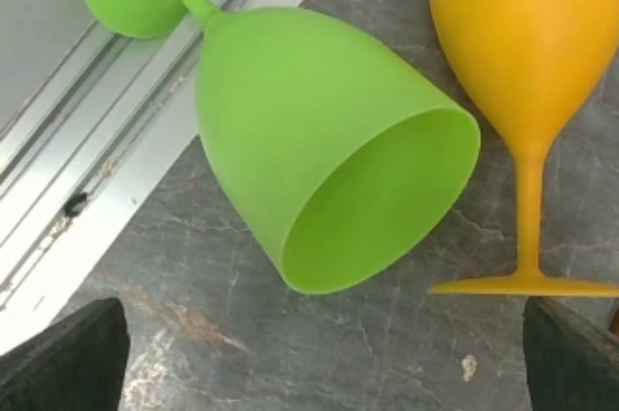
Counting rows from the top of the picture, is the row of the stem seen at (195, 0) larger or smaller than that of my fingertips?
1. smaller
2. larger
1. smaller
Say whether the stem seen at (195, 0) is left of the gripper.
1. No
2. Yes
2. Yes
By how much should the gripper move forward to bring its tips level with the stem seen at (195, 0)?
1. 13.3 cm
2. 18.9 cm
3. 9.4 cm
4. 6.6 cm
2. 18.9 cm
